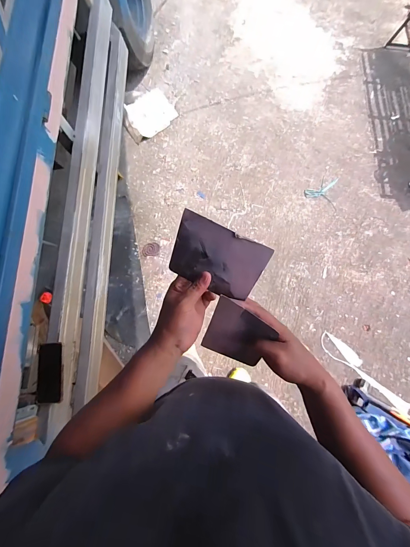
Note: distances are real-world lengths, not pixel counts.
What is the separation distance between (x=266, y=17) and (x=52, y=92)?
205.8 cm

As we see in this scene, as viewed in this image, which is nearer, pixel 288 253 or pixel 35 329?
pixel 35 329

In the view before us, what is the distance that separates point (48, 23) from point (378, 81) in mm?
2090

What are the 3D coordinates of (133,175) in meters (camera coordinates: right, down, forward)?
(-0.478, -0.654, 1.866)

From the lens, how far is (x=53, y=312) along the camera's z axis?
0.887m

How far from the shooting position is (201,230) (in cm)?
41.3

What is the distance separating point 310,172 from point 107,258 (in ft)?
4.428

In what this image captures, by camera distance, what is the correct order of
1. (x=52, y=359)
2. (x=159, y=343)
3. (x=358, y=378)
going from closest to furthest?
(x=159, y=343)
(x=52, y=359)
(x=358, y=378)

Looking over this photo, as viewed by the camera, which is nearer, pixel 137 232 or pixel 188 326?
pixel 188 326

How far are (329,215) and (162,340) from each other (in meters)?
1.607

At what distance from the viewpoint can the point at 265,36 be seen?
2043mm

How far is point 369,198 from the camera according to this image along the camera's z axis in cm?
176.4

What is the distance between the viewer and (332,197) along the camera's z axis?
1.738 metres

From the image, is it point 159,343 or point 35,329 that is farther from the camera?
point 35,329

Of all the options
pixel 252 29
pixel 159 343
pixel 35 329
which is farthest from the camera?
pixel 252 29

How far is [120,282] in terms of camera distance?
1.686 m

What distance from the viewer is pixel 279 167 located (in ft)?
5.818

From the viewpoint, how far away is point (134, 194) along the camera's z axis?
1833 millimetres

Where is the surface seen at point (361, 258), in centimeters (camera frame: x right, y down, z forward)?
(90.8, -8.9, 163.2)

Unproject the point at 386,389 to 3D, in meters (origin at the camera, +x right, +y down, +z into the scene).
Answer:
(0.918, 0.590, 1.422)

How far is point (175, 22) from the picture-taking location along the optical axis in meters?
2.107

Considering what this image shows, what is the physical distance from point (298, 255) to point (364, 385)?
0.750 metres

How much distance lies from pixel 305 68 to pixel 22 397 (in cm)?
245.5
